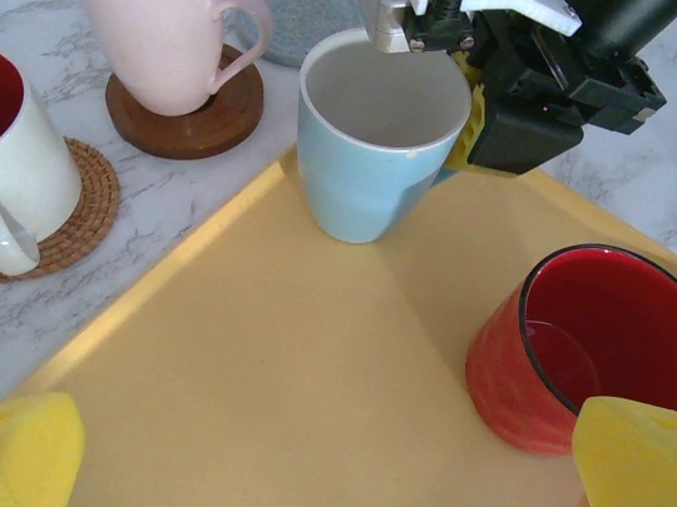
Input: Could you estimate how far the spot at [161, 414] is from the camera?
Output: 25.1 cm
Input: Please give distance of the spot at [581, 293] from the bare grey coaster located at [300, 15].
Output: 30.7 cm
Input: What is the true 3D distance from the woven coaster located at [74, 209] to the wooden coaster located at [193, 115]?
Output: 10.2 cm
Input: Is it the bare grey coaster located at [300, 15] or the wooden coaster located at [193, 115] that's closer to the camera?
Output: the wooden coaster
